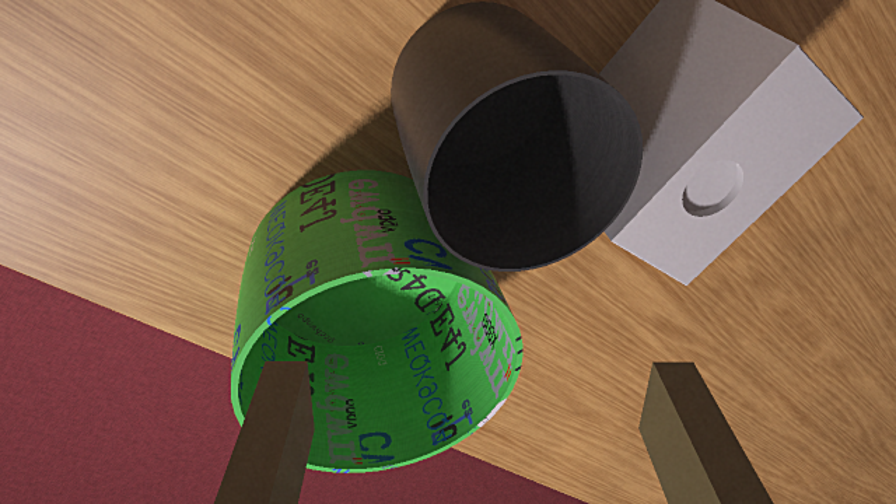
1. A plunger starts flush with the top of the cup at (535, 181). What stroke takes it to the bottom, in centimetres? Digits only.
7
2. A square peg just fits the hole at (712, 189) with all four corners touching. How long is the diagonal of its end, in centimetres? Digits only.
2
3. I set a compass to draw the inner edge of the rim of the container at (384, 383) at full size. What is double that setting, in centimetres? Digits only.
10
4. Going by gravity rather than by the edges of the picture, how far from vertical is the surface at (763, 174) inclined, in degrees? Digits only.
90
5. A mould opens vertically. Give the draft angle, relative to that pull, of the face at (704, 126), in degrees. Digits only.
0
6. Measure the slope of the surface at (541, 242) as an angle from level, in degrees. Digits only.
90
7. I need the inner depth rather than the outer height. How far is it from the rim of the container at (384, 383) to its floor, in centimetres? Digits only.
7
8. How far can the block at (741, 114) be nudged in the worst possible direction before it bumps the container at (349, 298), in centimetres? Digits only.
4
